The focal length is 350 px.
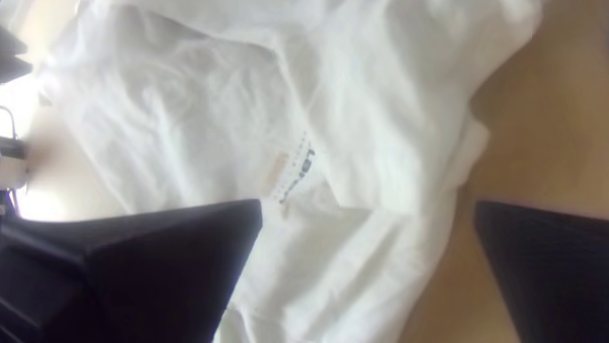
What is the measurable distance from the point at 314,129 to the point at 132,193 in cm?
21.6

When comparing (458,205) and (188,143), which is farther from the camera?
(188,143)

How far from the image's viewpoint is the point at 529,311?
71 millimetres

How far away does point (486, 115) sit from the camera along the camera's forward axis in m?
0.221

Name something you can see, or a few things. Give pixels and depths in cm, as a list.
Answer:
- shirt [389, 82]: 18.2 cm

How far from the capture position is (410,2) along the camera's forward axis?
0.619 ft

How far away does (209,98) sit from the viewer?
29.9cm

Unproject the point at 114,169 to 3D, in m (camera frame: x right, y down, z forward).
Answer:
(-0.207, 0.005, 0.337)

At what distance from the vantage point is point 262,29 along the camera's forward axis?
0.277 m

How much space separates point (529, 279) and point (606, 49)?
245 mm

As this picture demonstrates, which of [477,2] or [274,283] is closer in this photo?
[477,2]

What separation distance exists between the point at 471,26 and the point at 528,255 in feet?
0.551

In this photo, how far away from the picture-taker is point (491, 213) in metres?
0.091

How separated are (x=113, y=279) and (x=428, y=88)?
0.173 m

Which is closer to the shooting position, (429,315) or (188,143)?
(429,315)

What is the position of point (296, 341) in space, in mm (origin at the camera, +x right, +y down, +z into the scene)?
(-10, 123, 231)

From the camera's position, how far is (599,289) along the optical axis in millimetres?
45

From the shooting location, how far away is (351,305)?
0.216 metres
